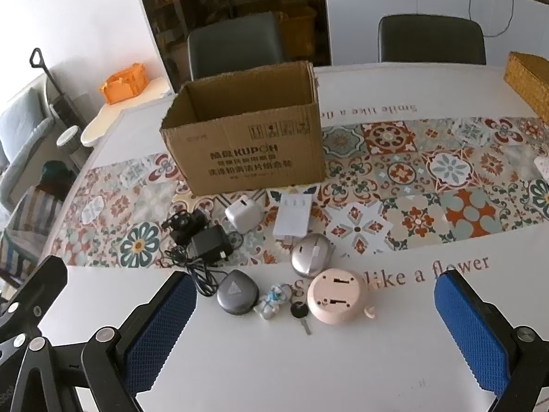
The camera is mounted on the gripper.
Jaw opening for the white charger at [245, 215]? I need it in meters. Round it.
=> Somewhere near 0.05 m.
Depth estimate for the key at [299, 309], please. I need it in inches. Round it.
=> The key at [299, 309] sits about 13 in away.
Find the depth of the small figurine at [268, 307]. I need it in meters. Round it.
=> Approximately 0.33 m.
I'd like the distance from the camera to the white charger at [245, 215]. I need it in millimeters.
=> It's roughly 398 mm from the lens.
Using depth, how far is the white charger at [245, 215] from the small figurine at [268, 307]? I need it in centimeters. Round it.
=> Roughly 14 cm.
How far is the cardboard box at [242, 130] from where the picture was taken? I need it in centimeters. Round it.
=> Approximately 38 cm.
